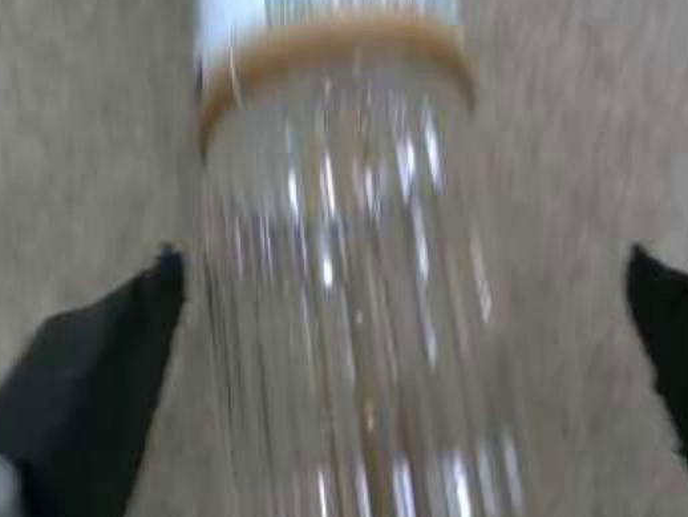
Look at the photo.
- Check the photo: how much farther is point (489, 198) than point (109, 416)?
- 0.055 metres.
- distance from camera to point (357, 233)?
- 0.109 metres.
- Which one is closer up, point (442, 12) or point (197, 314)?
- Point (442, 12).
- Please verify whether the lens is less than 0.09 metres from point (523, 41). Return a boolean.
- False
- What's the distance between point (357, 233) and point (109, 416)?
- 0.044 metres.
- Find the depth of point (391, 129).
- 0.109 metres.
